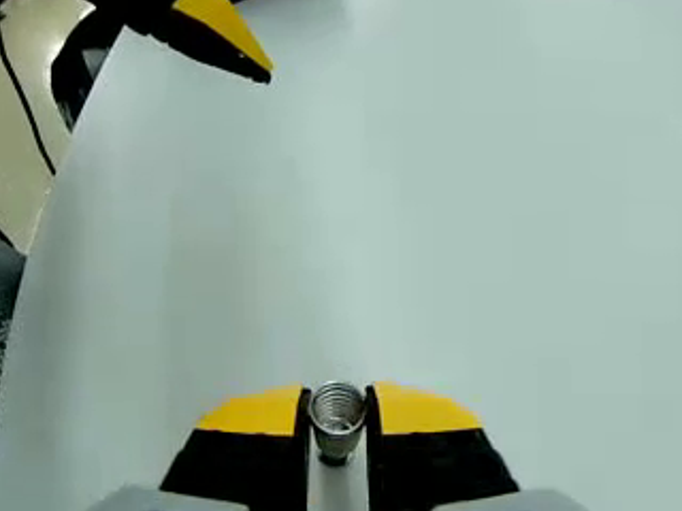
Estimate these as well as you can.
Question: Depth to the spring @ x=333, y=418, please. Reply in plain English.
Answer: The camera is separated from the spring @ x=333, y=418 by 121 millimetres.

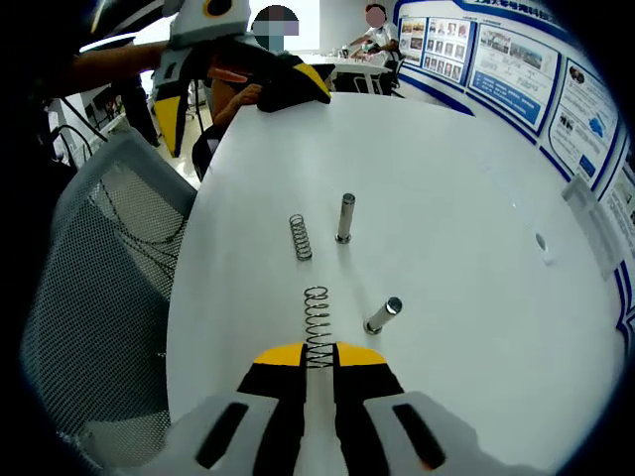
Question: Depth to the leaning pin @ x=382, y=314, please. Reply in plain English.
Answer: The camera is separated from the leaning pin @ x=382, y=314 by 135 millimetres.

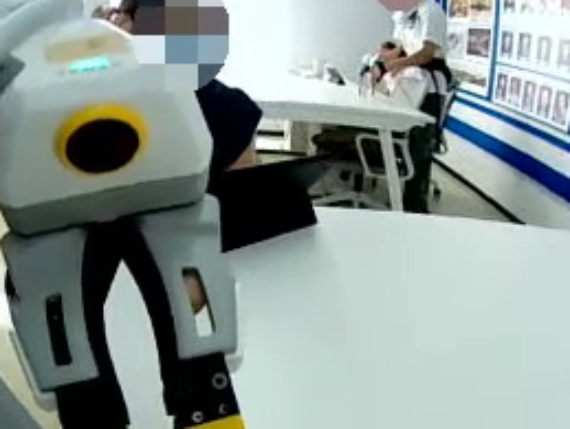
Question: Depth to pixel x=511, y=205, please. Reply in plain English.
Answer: The camera is separated from pixel x=511, y=205 by 3282 millimetres.

